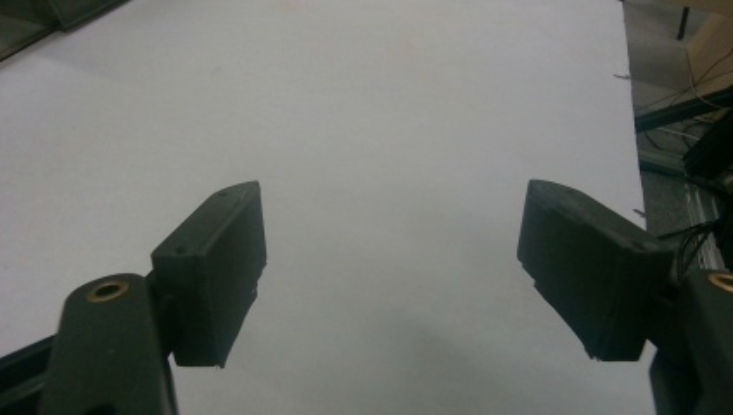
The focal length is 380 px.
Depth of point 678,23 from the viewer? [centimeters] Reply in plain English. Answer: In camera coordinates, point 678,23 has a depth of 198.3 cm.
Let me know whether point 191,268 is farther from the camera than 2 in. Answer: Yep
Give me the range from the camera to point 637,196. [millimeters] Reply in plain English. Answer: From the viewpoint of this photo, point 637,196 is 185 mm away.
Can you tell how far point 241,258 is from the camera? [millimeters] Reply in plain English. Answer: Along the camera's viewing axis, point 241,258 is 85 mm out.
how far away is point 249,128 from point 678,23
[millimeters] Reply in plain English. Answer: A straight line from point 678,23 to point 249,128 would be 2649 mm long.
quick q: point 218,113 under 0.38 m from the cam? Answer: Yep
